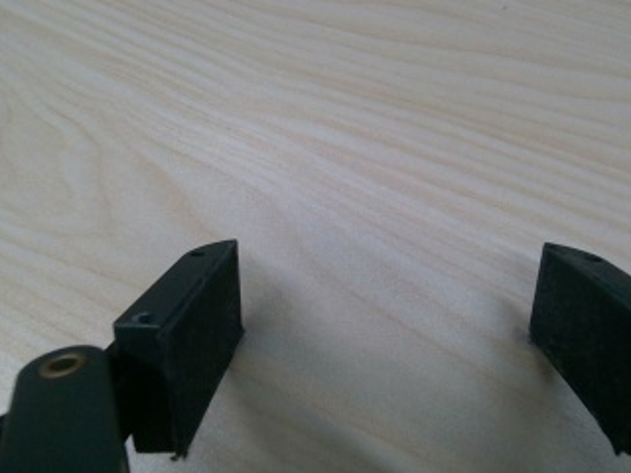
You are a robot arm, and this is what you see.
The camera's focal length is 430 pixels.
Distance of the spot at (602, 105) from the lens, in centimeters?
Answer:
14 centimeters.
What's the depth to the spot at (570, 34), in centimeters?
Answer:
Roughly 15 centimeters.
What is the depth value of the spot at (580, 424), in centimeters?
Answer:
The camera is 9 centimeters from the spot at (580, 424).
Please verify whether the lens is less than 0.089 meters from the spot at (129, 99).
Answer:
No
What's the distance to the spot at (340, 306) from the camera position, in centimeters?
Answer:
Depth: 11 centimeters.
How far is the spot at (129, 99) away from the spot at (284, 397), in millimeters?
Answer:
roughly 112 millimeters
